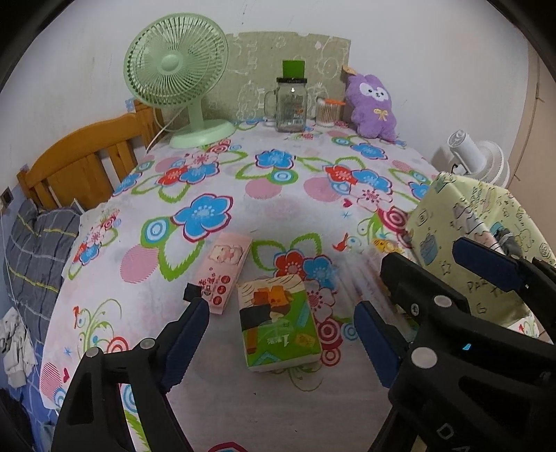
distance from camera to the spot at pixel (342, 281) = 20.0 centimetres
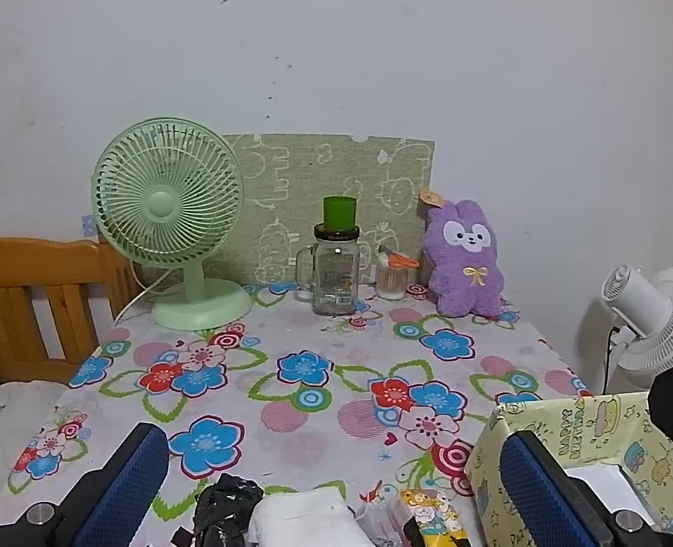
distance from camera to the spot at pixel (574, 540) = 6.1 centimetres
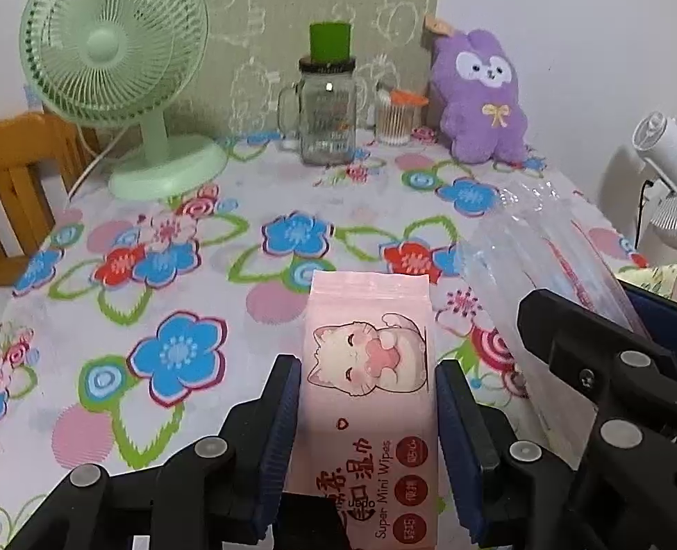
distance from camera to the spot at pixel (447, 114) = 56.7 centimetres
